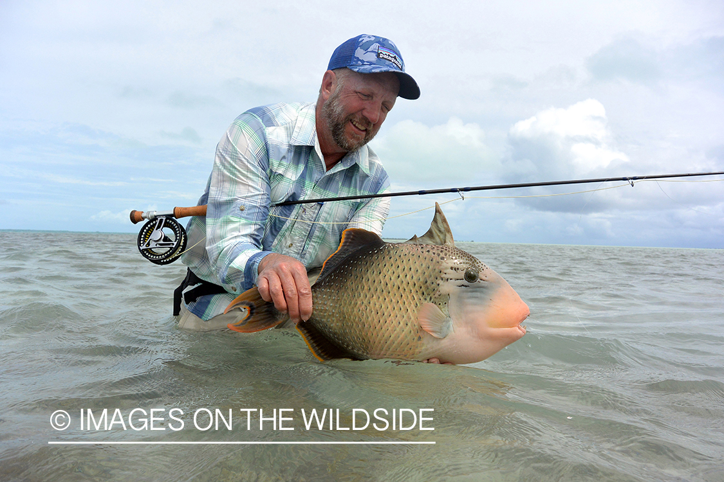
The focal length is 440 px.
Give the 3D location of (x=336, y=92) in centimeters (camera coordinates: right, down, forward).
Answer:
(-16, -96, 284)

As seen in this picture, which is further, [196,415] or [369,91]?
[369,91]

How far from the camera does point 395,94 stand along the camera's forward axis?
2945 mm

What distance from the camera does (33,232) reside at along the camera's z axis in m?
43.9

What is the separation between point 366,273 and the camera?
210 centimetres

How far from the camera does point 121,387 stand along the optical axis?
6.59ft

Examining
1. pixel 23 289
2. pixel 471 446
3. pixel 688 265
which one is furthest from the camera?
pixel 688 265

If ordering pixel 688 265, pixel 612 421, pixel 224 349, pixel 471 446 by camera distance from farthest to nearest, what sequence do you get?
pixel 688 265
pixel 224 349
pixel 612 421
pixel 471 446

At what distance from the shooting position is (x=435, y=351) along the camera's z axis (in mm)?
2104

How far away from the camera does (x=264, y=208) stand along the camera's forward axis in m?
2.75

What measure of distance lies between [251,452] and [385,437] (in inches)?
17.6

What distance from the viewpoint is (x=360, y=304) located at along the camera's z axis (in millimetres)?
2086

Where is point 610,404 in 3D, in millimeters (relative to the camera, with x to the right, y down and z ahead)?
(1113, 734, 1981)

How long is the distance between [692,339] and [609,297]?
8.12 feet

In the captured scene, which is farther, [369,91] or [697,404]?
[369,91]

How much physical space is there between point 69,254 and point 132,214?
30.5 ft

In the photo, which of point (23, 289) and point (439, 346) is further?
point (23, 289)

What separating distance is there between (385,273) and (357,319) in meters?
0.26

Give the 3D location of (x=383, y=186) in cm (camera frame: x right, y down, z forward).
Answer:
(17, -42, 338)

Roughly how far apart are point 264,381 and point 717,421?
6.52ft

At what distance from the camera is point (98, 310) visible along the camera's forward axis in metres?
4.18

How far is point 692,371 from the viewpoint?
2631 mm

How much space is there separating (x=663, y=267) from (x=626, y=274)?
14.2 ft
